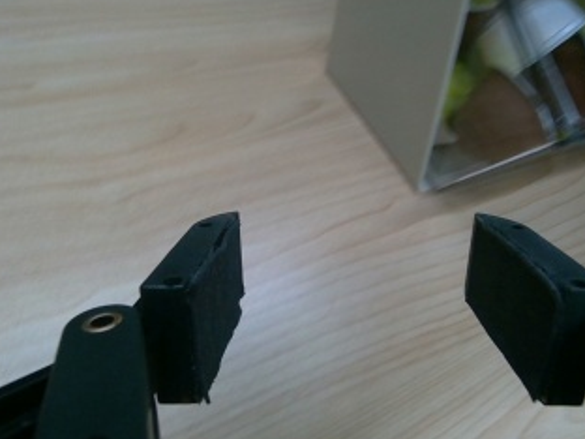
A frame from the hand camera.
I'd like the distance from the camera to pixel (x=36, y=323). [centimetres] 17.2 centimetres
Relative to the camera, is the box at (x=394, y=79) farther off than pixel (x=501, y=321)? yep
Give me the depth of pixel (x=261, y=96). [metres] 0.273 metres
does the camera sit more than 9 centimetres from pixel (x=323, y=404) yep
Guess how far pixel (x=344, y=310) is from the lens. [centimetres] 19.0 centimetres
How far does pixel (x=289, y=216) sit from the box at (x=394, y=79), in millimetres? 99 millimetres
